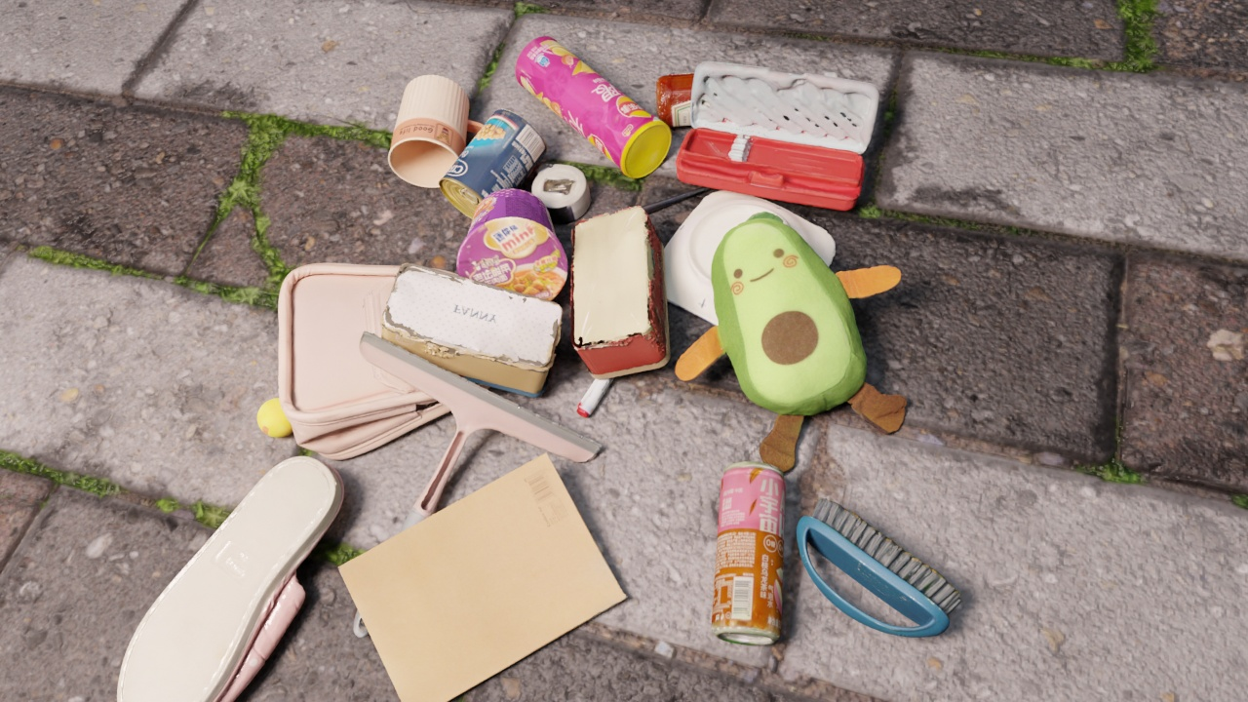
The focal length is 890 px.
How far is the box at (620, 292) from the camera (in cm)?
89.4
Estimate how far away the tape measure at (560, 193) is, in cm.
100.8
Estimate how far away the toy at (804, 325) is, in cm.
83.9
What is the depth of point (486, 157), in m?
0.971
